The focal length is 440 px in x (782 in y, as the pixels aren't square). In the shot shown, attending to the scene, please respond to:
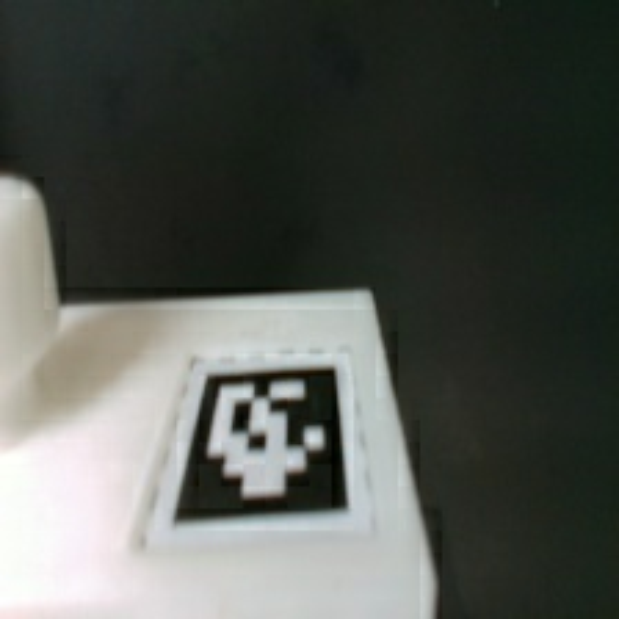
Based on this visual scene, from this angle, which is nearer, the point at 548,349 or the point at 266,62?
the point at 266,62

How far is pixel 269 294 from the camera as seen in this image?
0.137 metres

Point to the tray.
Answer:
[269,437]

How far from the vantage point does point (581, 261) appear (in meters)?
0.137

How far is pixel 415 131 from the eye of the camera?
0.418 ft

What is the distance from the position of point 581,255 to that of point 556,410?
0.102 feet

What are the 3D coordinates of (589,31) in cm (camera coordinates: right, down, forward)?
(7.8, -4.3, 12.3)

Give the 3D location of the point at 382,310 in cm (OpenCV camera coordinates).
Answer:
(2.2, 0.1, 13.9)

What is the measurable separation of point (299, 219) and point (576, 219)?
3.34 inches

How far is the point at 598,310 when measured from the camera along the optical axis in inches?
5.55

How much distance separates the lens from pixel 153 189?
0.424 ft

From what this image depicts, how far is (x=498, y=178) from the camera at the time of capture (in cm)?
13.1

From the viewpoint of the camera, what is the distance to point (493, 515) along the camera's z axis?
15.7cm

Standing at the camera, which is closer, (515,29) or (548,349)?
(515,29)

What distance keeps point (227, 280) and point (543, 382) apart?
0.345 ft

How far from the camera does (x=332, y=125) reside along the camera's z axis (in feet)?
0.415

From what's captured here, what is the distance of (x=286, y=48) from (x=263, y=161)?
0.019 metres
